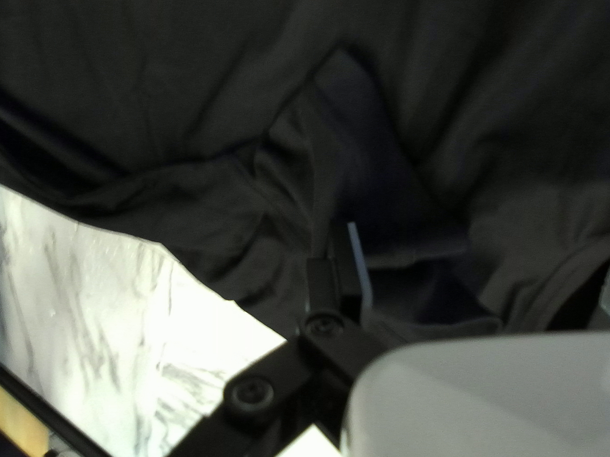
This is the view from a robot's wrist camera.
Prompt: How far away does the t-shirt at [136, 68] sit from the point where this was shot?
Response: About 36.6 cm

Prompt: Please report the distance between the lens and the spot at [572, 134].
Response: About 22.3 cm

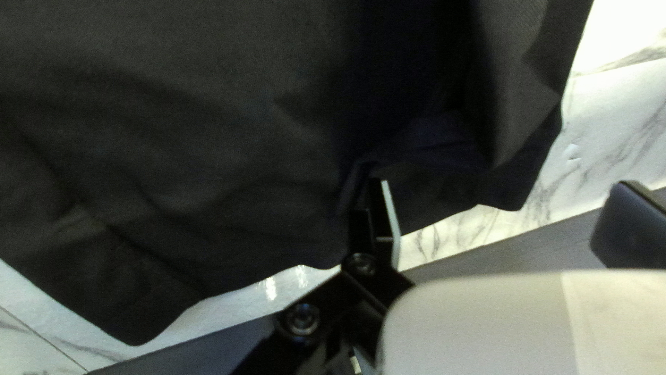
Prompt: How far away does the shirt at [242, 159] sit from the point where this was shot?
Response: About 16.4 cm

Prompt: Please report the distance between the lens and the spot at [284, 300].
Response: About 27.3 cm

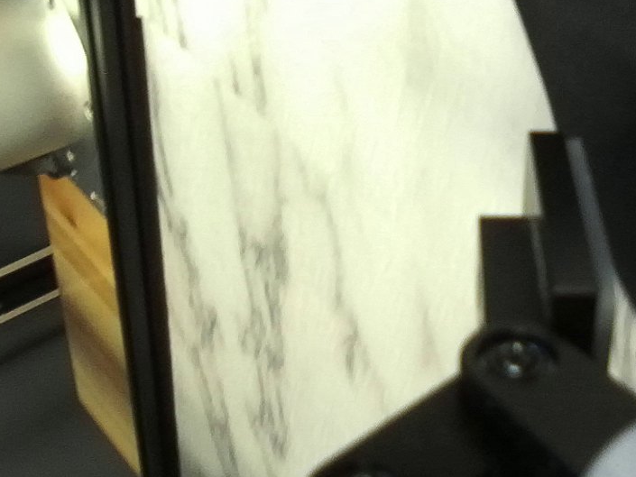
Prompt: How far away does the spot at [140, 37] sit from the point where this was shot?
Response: About 43.2 cm

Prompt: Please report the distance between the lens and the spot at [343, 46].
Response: About 30.8 cm

